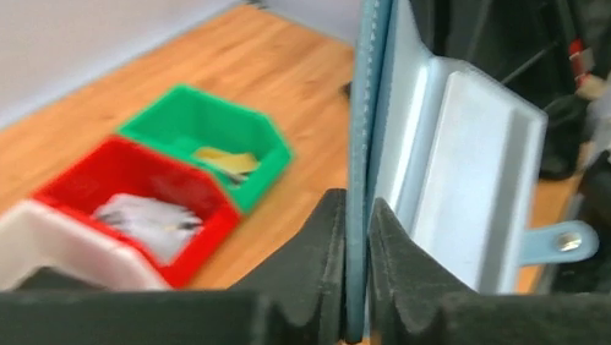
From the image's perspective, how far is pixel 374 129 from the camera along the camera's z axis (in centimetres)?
11.7

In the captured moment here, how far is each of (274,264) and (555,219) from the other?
2.183 feet

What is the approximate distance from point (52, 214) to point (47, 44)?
0.34 m

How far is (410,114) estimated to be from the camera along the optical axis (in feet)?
0.58

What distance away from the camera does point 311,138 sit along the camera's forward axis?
77.1cm

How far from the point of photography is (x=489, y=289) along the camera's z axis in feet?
0.61

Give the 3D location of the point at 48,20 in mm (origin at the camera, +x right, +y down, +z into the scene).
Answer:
(-362, -217, 773)

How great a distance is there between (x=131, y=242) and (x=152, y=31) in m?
0.52

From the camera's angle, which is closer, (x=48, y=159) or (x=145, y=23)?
(x=48, y=159)

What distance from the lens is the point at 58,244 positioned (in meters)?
0.57

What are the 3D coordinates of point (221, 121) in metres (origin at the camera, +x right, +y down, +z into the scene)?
(-0.110, -0.069, 0.718)

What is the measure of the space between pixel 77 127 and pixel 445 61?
688mm

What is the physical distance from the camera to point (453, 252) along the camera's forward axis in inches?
7.13

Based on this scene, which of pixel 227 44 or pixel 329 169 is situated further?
pixel 227 44

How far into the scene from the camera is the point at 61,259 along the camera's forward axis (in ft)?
1.91

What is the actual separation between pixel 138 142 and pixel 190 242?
0.14m

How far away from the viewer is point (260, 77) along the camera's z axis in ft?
2.87

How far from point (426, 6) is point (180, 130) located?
0.58 m

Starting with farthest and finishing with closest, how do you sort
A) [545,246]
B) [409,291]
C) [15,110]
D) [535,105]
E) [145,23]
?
1. [145,23]
2. [15,110]
3. [545,246]
4. [535,105]
5. [409,291]

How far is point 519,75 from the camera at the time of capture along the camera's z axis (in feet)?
0.68

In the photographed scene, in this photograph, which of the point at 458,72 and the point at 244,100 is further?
the point at 244,100

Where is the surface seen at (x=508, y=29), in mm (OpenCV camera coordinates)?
(83, -58, 204)

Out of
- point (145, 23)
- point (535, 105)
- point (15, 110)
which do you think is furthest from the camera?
point (145, 23)
